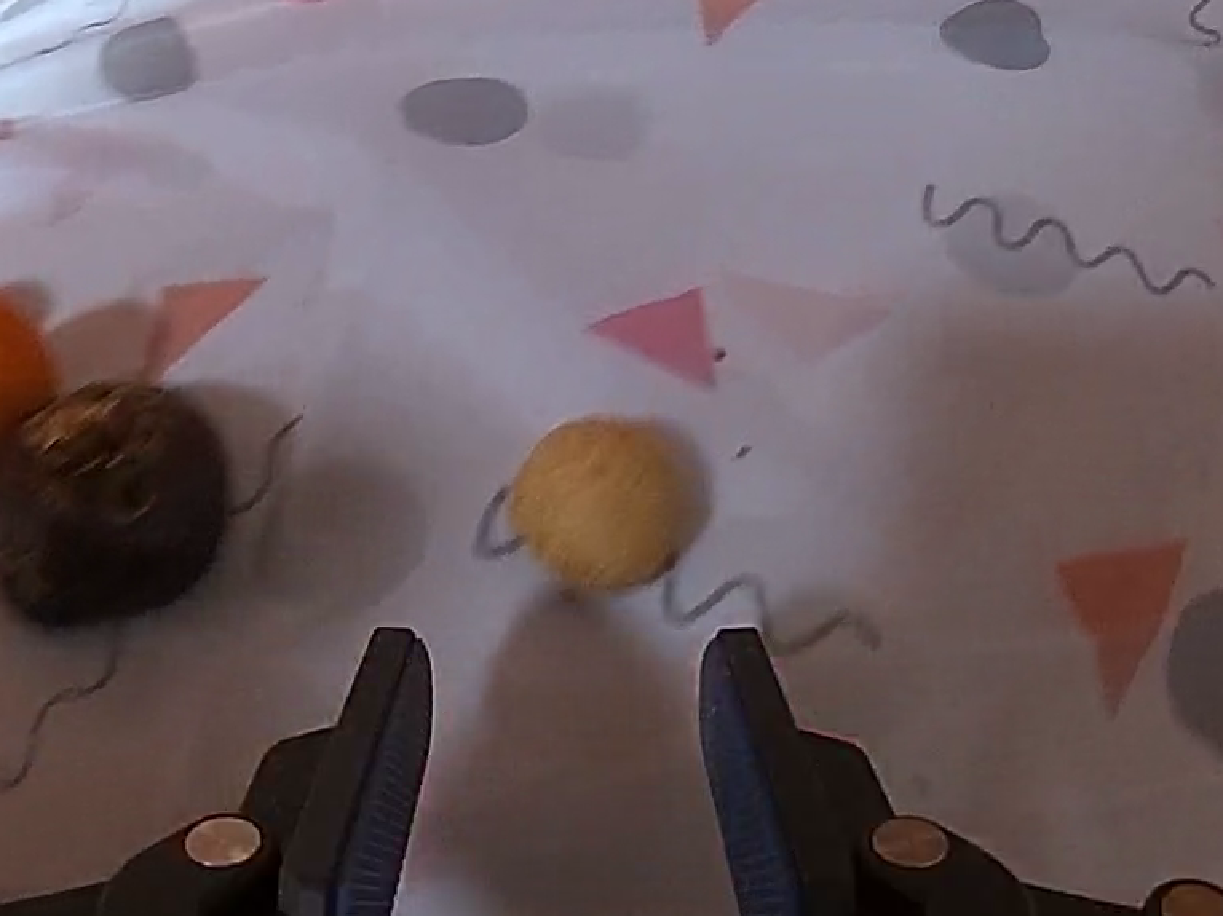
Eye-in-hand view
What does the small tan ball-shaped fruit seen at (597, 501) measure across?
2.9 centimetres

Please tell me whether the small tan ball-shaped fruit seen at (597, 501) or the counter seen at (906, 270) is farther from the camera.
the counter

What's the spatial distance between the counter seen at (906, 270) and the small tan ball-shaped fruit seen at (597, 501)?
8.9 centimetres

